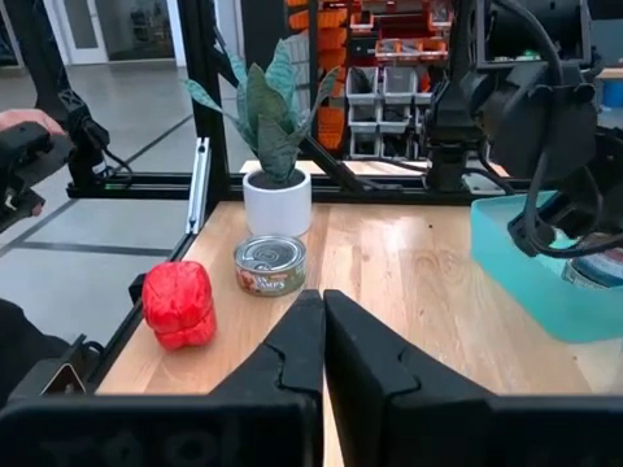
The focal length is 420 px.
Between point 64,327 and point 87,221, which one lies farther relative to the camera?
point 87,221

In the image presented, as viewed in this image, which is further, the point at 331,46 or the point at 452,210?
the point at 331,46

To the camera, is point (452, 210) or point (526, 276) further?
point (452, 210)

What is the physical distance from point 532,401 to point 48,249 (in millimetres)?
2585

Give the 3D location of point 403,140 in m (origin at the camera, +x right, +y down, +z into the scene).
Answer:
(0.480, -0.494, 2.271)

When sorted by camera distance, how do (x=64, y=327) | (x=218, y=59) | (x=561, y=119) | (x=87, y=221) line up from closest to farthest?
1. (x=561, y=119)
2. (x=218, y=59)
3. (x=64, y=327)
4. (x=87, y=221)

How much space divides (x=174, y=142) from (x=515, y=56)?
11.059 feet

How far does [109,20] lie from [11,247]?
4.21m

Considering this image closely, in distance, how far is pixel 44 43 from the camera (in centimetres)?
56.4

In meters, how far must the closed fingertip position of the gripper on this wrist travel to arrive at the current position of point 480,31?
0.30

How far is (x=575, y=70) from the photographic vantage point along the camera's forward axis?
0.921 ft

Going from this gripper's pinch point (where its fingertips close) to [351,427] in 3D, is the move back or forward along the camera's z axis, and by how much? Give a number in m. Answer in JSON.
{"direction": "back", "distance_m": 0.032}

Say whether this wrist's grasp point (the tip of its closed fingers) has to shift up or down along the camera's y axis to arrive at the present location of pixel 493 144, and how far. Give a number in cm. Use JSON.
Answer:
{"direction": "up", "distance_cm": 8.1}

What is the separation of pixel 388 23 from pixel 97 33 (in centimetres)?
470.5

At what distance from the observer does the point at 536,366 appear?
383mm

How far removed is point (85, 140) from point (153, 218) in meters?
1.90

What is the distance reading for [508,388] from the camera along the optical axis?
14.26 inches

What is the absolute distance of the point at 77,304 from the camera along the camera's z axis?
5.761 ft

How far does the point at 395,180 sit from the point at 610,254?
1.114ft

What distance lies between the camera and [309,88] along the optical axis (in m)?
2.67

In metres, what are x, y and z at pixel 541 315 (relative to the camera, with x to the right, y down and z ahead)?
(0.224, 0.081, 0.425)

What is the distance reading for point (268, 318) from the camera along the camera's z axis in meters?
0.44

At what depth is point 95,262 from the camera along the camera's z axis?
2.05 m

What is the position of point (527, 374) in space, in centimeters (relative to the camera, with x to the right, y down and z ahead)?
(18.6, 12.2, 37.5)

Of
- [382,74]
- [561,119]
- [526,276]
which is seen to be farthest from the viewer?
[382,74]

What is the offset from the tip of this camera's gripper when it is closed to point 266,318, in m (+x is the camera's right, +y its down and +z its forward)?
(-0.050, 0.071, 0.330)

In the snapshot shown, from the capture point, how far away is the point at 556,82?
0.28 metres
